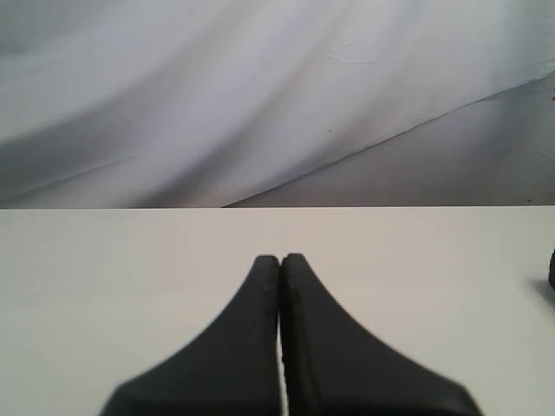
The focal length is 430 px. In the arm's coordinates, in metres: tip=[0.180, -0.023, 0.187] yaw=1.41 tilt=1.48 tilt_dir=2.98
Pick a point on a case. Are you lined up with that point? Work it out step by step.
Case: at (551, 268)
Going straight down, the gripper lands: below the image
Offset right in the image ≈ 0.288 m
Offset up in the image ≈ 0.273 m
Image right, in the arm's axes = (cos(yaw), sin(yaw)) = (cos(1.41), sin(1.41)) = (0.160, 0.987)
Image up, in the arm's axes = (-sin(yaw), cos(yaw)) = (-0.987, 0.160)
Move = offset right × image right + offset up × image up = 0.288 × (0.160, 0.987) + 0.273 × (-0.987, 0.160) = (-0.223, 0.328) m
New position = tip + move = (0.180, -0.023) + (-0.223, 0.328) = (-0.043, 0.305) m
Distance to move = √((-0.223)² + 0.328²) = 0.397 m
Lined up (within 0.02 m)? 0.397 ≥ 0.02, so no
